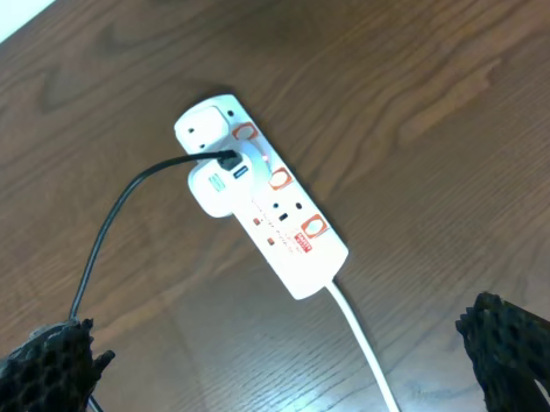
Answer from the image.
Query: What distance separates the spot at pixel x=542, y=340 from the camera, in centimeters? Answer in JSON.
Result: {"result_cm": 7.1}
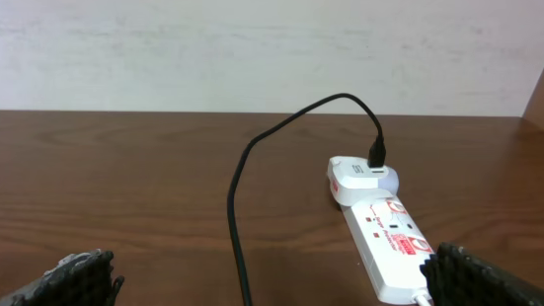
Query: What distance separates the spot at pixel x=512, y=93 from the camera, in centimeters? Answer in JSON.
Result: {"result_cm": 63.9}
